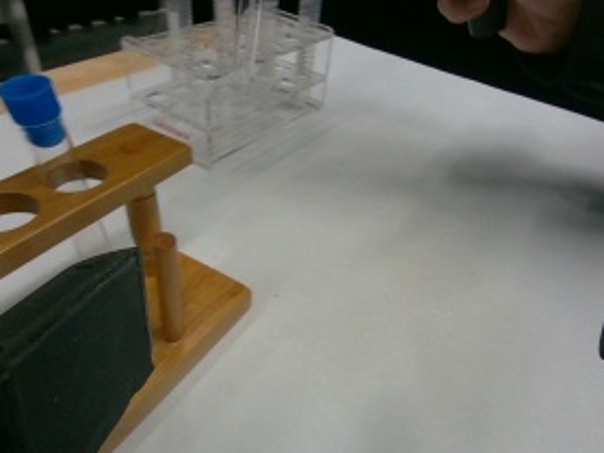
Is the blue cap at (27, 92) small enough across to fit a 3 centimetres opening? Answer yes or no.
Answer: Yes.
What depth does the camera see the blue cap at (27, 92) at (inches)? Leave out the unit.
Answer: 6
